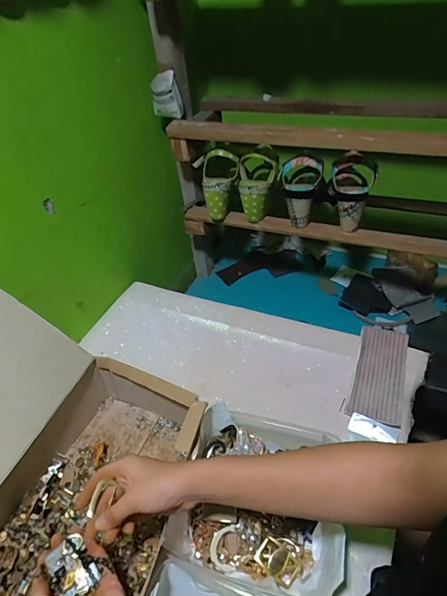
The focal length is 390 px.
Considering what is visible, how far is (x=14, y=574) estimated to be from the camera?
0.476 metres

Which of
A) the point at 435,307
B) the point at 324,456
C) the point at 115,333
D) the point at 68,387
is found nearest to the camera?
the point at 324,456

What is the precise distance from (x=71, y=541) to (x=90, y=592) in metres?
0.053

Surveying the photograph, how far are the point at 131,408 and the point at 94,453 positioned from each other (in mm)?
91

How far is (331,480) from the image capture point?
0.366 m

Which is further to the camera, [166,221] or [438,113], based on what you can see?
[166,221]

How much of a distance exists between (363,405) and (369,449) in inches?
10.79

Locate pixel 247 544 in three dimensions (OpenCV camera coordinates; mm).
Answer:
(28, 296, 469)

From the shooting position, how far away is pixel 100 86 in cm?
72.0

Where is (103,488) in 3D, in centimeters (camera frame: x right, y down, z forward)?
(-13.1, 20.8, 42.7)

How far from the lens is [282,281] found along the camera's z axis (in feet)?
3.570

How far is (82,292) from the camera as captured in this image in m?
0.760

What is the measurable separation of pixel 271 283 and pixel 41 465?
71.9 cm

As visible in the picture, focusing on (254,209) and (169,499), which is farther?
(254,209)

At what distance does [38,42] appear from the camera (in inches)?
23.24

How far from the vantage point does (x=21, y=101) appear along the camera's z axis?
0.590 meters

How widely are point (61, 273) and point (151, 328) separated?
0.664 feet

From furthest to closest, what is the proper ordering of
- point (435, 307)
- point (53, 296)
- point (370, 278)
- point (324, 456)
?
point (370, 278) → point (435, 307) → point (53, 296) → point (324, 456)

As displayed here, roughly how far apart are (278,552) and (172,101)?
0.794 metres

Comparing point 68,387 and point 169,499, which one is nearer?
point 169,499

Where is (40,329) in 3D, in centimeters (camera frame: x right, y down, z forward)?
(-27.2, 4.7, 58.2)

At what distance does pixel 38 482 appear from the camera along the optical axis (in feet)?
1.844

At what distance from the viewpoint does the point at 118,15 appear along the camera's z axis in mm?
696
